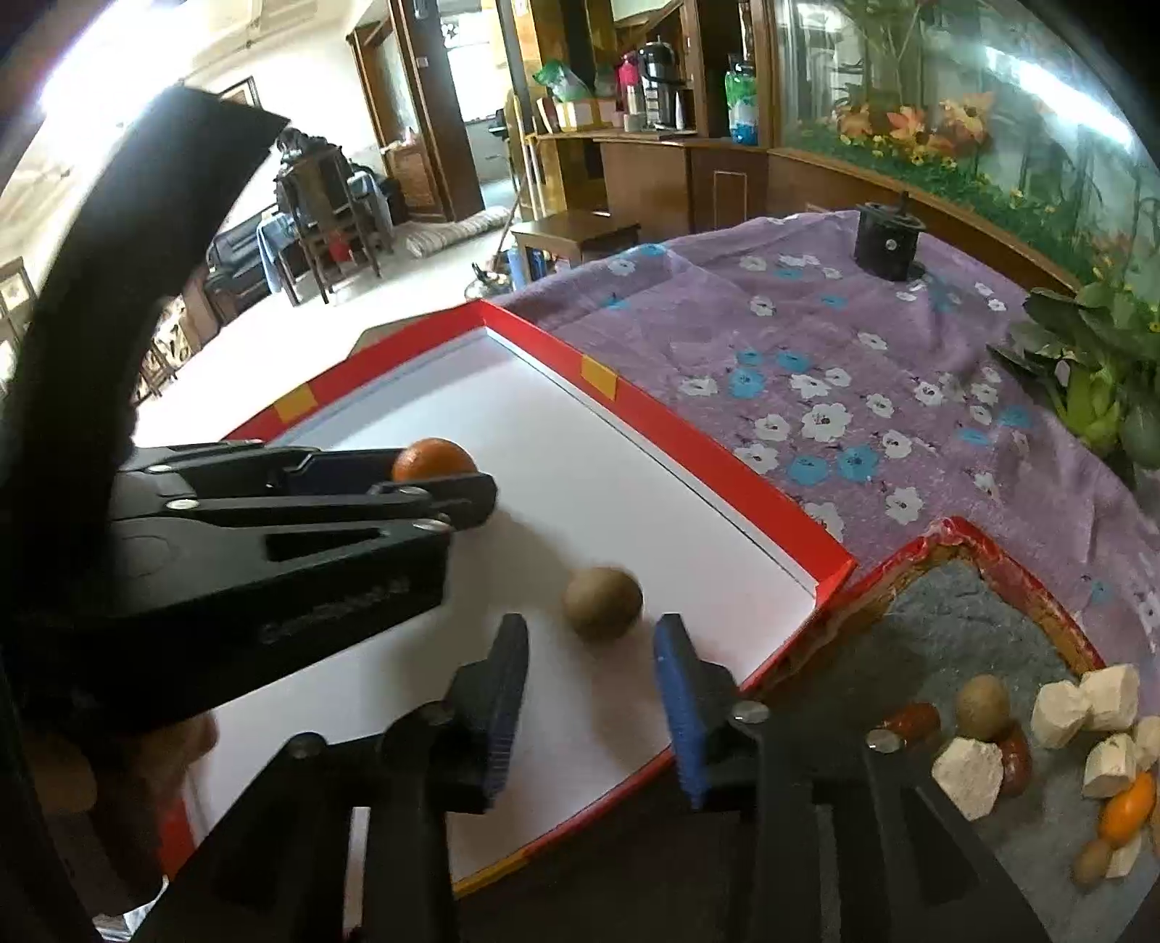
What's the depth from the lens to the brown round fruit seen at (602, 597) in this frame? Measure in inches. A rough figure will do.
The camera is 5 inches from the brown round fruit seen at (602, 597).
